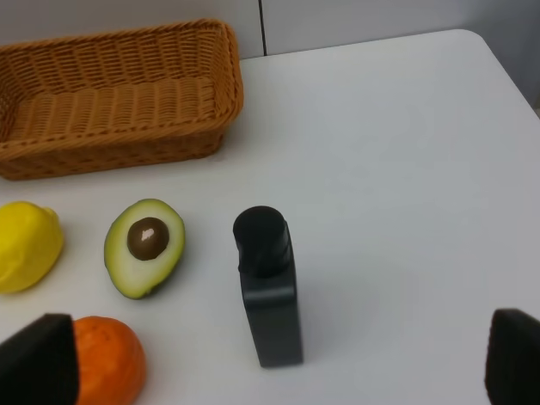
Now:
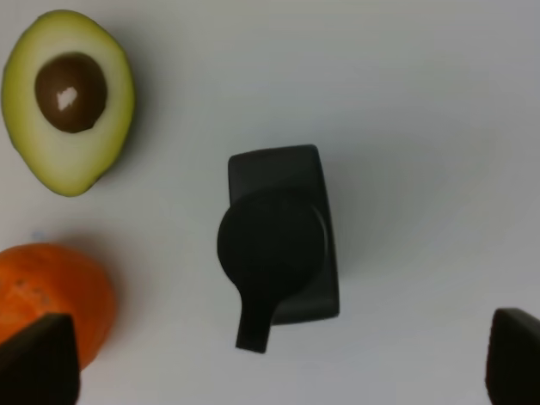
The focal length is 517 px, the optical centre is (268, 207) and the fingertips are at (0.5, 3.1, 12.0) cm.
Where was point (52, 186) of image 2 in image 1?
[121, 291]
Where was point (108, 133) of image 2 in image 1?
[164, 262]
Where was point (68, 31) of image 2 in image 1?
[153, 207]
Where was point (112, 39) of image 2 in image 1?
[176, 215]
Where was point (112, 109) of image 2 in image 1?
[169, 249]
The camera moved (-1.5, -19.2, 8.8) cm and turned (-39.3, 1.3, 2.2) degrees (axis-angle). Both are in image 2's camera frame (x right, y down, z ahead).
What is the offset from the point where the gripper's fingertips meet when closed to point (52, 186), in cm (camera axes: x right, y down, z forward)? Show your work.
Match in image 1: (121, 291)
Lens distortion: small
Corrected for the turn = (121, 291) rotated by (39.3, -1.3, -2.2) degrees = (83, -86)
Disparity in y = -86 - 186 = -272 px
Pixels from centre = -86 - 207 = -293 px
Depth = (focal length * move down - pixels from centre * move ahead) / disparity = (517 * (-19.2) - (-293) * 8.8) / (-272) = (-9926.4 - (-2578.4)) / (-272) = -7348 / (-272) = 27.0 cm
Right of the camera = (x - centre x) * depth / focal length = (52 - 268) * 27.0 / 517 = -11.3 cm
Down from the camera = (y - centre y) * depth / focal length = (186 - 207) * 27.0 / 517 = -1.1 cm
From the fingertips = (right, down, depth) - fingertips = (-11.3, -1.1, 27.0) - (0.5, 3.1, 12.0) = (-11.8, -4.2, 15.0) cm
Between the fingers? no
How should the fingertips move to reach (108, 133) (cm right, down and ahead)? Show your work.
Match in image 1: (164, 262)
Lens distortion: small
Corrected for the turn = (164, 262) rotated by (39.3, -1.3, -2.2) degrees = (125, -127)
Disparity in y = -127 - 133 = -260 px
Pixels from centre = -127 - 207 = -334 px
Depth = (focal length * move down - pixels from centre * move ahead) / disparity = (517 * (-19.2) - (-334) * 8.8) / (-260) = (-9926.4 - (-2939.2)) / (-260) = -6987.2 / (-260) = 26.9 cm
Right of the camera = (x - centre x) * depth / focal length = (108 - 268) * 26.9 / 517 = -8.3 cm
Down from the camera = (y - centre y) * depth / focal length = (133 - 207) * 26.9 / 517 = -3.9 cm
From the fingertips = (right, down, depth) - fingertips = (-8.3, -3.9, 26.9) - (0.5, 3.1, 12.0) = (-8.8, -7.0, 14.9) cm
Between the fingers? no
